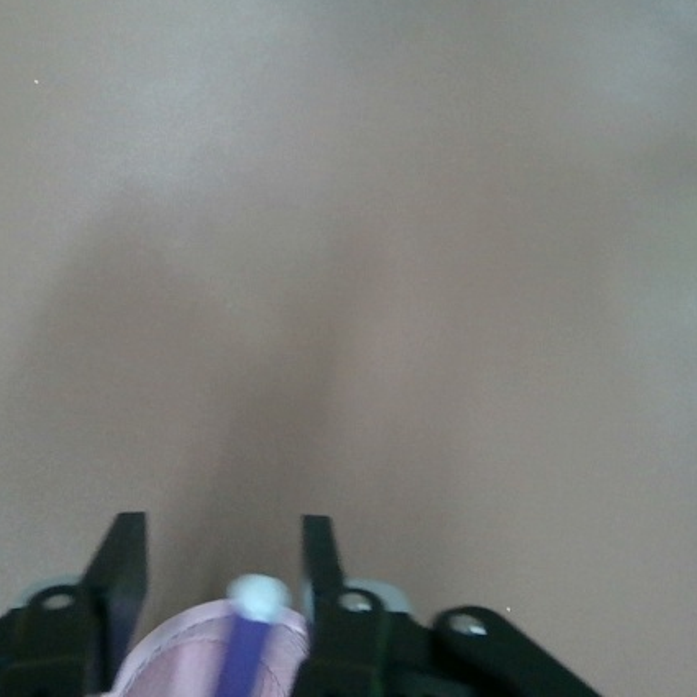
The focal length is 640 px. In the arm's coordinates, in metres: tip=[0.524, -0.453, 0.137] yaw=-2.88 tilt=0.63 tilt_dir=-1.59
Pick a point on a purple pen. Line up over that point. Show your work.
Purple pen: pixel (255, 640)
Going straight down, the gripper lands at: (180, 602)
Error right in the picture ~ 0.021 m
Error up in the picture ~ -0.019 m
Picture right, in the arm's axes = (cos(yaw), sin(yaw)) = (cos(-2.88), sin(-2.88)) = (-0.966, -0.259)
Picture up, in the arm's axes = (-sin(yaw), cos(yaw)) = (0.259, -0.966)
Move = error right * picture right + error up * picture up = 0.021 * (-0.966, -0.259) + (-0.019) * (0.259, -0.966) = (-0.025, 0.013) m
New position = tip + move = (0.524, -0.453) + (-0.025, 0.013) = (0.499, -0.440) m
Distance to move = sqrt((-0.025)**2 + 0.013**2) = 0.028 m
Already lined up (within 0.02 m)? 0.028 >= 0.02, so no
